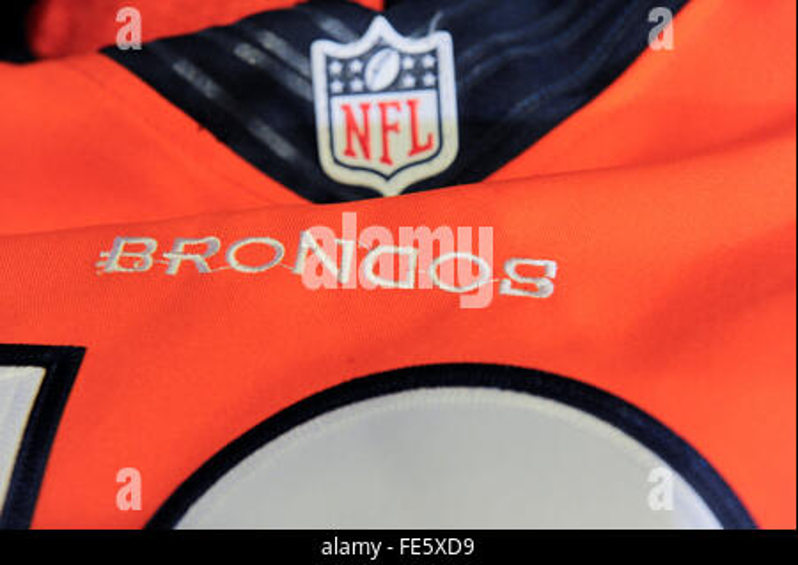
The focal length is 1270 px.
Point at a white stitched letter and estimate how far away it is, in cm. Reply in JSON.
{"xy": [454, 257], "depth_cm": 27.6}
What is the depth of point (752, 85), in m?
0.292
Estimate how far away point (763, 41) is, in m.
0.294
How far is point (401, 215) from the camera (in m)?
0.283
